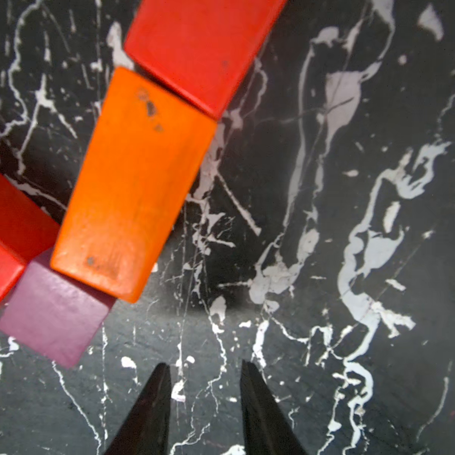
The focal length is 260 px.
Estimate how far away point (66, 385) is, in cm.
13.1
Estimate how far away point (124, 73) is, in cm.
6.5
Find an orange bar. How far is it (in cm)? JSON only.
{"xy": [129, 184], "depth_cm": 7.3}
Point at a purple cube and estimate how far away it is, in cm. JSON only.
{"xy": [55, 315], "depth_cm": 8.5}
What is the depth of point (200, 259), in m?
0.112
